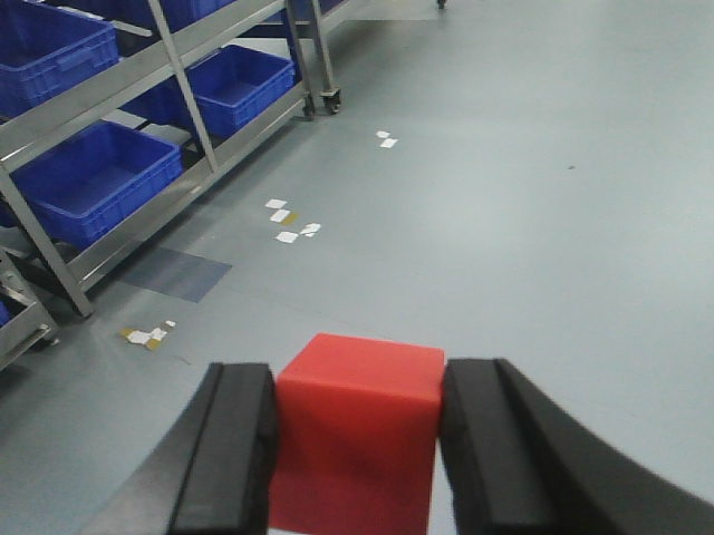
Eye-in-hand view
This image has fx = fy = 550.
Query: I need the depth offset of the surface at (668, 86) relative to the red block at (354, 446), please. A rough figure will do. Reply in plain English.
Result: Roughly 2.4 m farther from the camera.
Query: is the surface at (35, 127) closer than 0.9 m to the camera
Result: No.
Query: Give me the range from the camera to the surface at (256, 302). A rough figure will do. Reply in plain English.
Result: Looks like 1.4 m.
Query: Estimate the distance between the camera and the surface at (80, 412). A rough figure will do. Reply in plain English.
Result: Roughly 1.4 m.
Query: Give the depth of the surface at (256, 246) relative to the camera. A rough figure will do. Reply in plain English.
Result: Estimated at 1.7 m.
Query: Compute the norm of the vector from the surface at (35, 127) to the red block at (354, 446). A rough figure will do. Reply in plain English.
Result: They're about 1.6 m apart.
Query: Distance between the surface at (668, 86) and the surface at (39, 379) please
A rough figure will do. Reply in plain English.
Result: Around 2.7 m, point to point.
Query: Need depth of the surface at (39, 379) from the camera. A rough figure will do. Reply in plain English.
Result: Close to 1.5 m.
